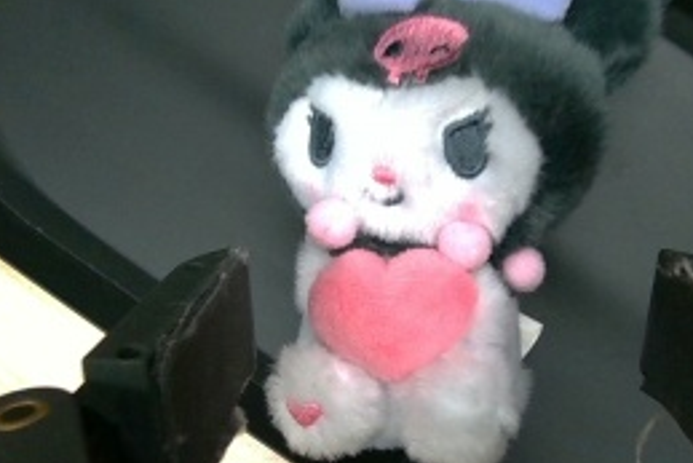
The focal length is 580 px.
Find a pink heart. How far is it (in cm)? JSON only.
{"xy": [391, 309], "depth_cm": 10.8}
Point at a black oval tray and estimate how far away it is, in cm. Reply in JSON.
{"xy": [57, 70], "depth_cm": 16.7}
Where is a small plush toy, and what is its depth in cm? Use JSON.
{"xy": [466, 44], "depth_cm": 11.4}
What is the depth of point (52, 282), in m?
0.14
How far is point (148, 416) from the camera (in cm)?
6.7
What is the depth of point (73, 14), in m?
0.17
